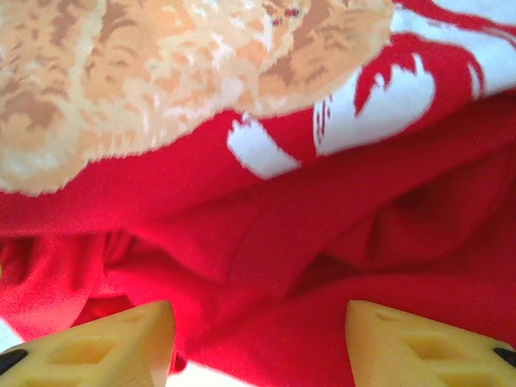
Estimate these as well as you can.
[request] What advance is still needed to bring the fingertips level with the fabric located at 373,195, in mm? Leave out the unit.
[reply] 6
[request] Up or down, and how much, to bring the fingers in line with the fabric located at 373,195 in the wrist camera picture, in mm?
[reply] up 37
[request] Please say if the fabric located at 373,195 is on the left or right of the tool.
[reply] right
